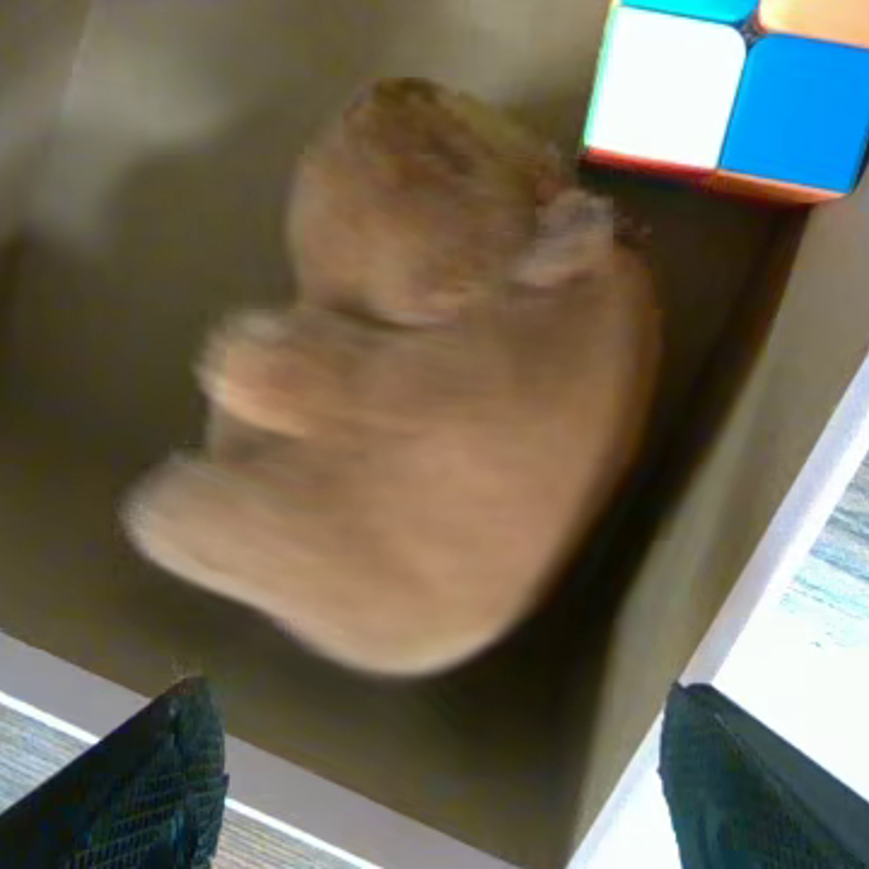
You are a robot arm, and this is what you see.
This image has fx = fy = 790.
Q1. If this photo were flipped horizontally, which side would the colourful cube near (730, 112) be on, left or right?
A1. left

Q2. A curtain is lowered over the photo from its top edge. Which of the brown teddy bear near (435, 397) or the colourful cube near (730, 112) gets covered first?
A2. the colourful cube

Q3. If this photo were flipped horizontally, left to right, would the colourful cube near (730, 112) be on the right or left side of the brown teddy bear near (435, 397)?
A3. left

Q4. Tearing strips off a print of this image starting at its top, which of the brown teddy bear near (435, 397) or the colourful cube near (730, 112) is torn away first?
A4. the colourful cube

